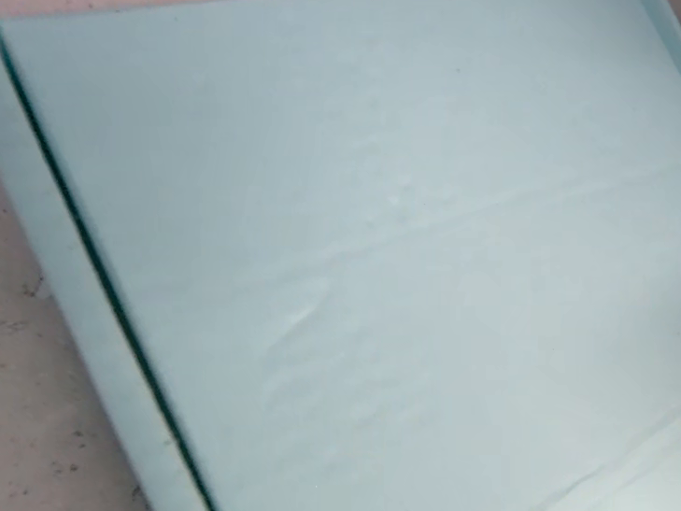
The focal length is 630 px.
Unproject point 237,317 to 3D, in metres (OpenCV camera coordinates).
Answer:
(-0.015, 0.010, 0.102)

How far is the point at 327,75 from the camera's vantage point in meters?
0.129

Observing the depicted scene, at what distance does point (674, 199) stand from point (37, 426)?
0.143 metres

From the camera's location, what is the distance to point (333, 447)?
9.6cm

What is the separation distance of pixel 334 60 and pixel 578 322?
0.066 meters

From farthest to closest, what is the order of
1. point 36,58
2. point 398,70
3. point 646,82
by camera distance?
point 646,82 > point 398,70 > point 36,58

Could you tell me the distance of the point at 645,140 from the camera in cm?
14.8

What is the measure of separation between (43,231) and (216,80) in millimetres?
38

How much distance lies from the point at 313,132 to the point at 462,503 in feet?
0.220

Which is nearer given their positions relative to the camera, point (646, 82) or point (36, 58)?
point (36, 58)

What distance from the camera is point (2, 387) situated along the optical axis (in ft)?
0.426

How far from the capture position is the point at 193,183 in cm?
11.1

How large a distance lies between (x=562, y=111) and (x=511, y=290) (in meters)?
0.047

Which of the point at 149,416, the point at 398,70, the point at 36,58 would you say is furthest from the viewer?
the point at 398,70

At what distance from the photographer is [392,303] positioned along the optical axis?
0.111 metres

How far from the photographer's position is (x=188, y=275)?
0.339 ft

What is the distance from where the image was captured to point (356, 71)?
0.131m

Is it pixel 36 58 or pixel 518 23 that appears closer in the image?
pixel 36 58

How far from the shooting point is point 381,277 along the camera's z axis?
113 millimetres

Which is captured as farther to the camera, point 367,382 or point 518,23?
point 518,23

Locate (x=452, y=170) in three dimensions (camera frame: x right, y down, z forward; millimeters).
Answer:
(23, -15, 128)

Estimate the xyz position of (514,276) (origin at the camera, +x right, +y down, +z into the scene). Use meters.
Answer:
(0.034, 0.004, 0.120)
